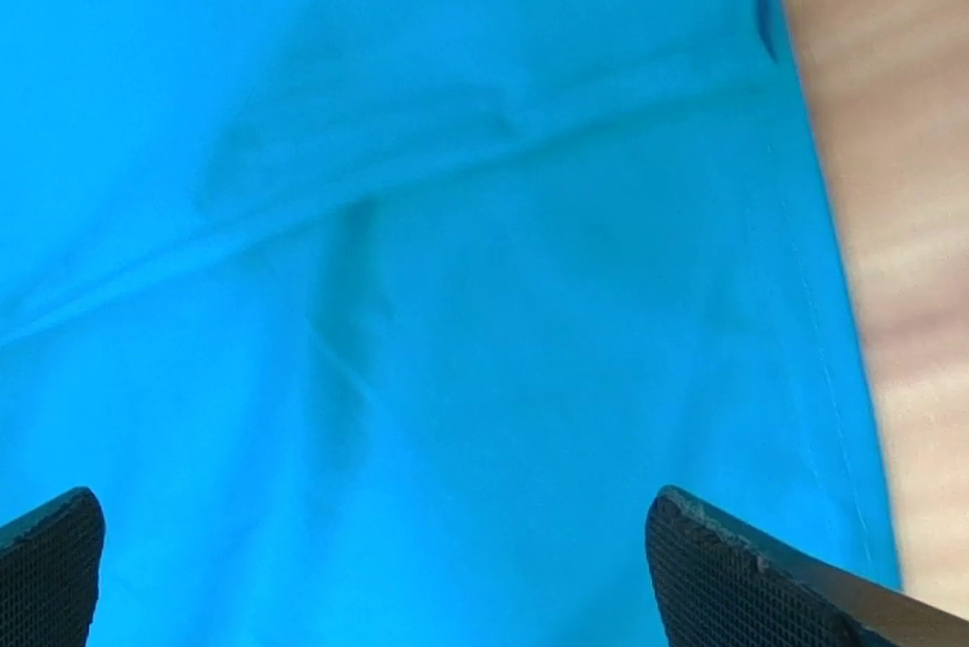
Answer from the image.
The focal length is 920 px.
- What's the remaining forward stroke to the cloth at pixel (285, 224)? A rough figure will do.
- 13 cm
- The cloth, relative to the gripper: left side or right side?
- left
